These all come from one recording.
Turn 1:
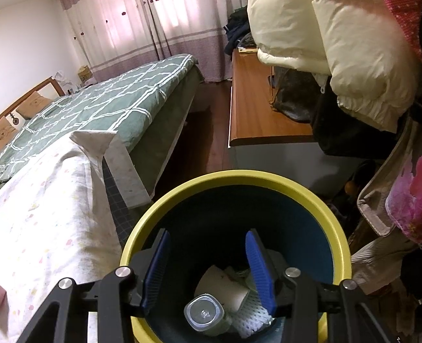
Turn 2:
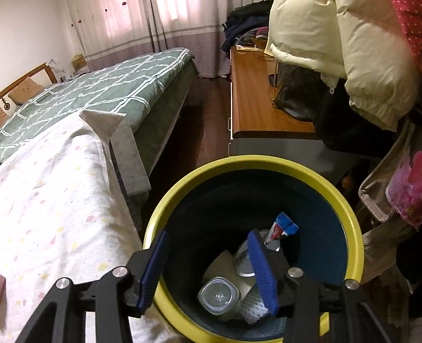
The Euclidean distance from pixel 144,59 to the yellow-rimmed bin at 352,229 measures two hundred six centimetres.
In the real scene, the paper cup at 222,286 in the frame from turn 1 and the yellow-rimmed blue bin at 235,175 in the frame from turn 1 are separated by twenty centimetres, point to point.
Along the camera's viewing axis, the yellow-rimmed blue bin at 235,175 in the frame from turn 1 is twenty-four centimetres out.
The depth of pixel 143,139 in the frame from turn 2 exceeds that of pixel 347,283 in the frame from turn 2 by eighty-five centimetres.
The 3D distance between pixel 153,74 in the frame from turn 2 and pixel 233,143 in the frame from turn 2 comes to eighty-seven centimetres.
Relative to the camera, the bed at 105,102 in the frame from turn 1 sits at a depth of one hundred sixteen centimetres.
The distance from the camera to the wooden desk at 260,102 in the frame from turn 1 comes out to sixty-seven centimetres.
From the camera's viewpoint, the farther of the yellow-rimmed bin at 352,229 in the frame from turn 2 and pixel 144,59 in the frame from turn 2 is pixel 144,59 in the frame from turn 2.
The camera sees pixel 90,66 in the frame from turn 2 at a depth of two hundred fifty-one centimetres.
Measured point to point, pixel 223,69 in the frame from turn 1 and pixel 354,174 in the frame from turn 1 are two hundred fifty-seven centimetres apart.
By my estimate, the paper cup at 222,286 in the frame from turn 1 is thirty centimetres from the camera.
